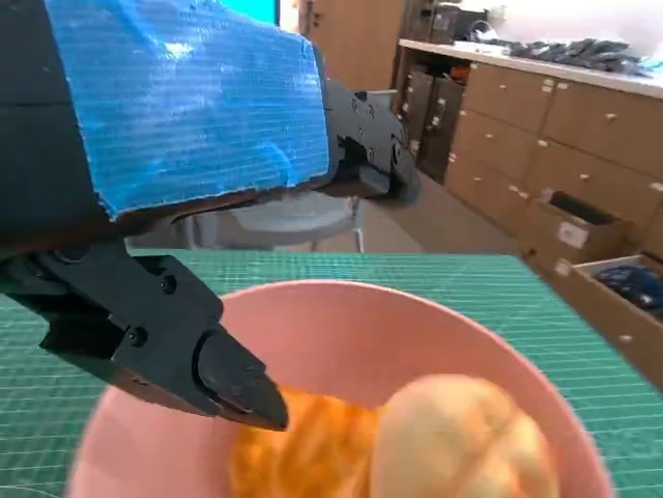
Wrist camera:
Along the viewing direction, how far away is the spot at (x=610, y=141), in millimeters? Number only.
1650
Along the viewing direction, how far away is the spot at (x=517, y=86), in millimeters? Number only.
2137
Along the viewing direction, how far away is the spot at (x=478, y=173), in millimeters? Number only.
2456
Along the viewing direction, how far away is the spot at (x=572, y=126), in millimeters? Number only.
1825
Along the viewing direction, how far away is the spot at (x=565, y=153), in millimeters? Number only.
1859
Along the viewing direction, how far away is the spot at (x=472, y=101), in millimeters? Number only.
2486
